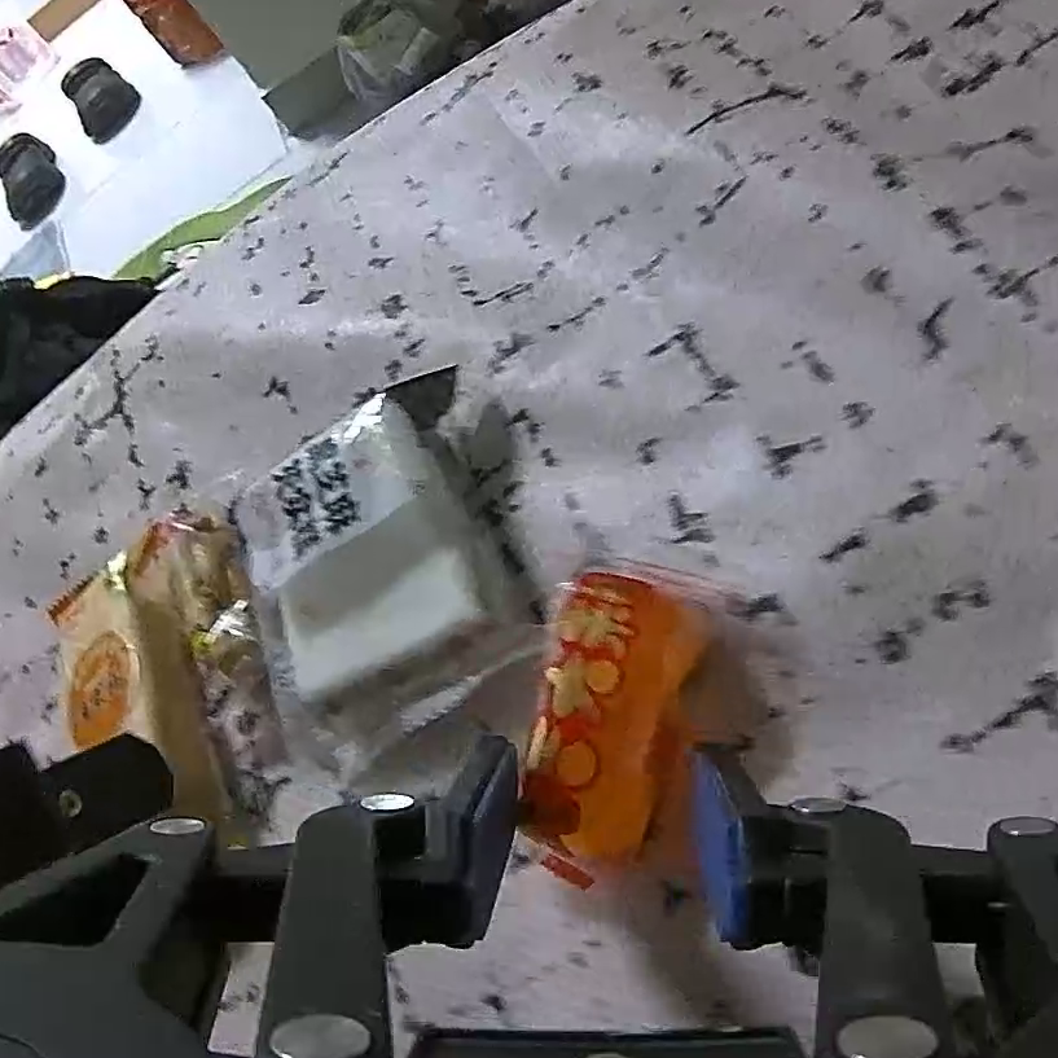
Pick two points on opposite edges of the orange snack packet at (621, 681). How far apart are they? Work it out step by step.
True span ~ 4.4 cm
Edge pixels: (586, 858), (642, 578)
Span in pixels = sqrt((642 - 586)**2 + (858 - 578)**2) = 286 px
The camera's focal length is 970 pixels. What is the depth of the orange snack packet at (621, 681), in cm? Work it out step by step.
Distance = focal length * true span / span in pixels = 970 * 4.4 / 286 = 14.9 cm
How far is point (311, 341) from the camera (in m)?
0.259
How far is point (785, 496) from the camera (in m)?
0.186
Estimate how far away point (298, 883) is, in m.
0.078
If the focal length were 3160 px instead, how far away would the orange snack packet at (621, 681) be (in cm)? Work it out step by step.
Distance = focal length * true span / span in pixels = 3160 * 4.4 / 286 = 48.6 cm
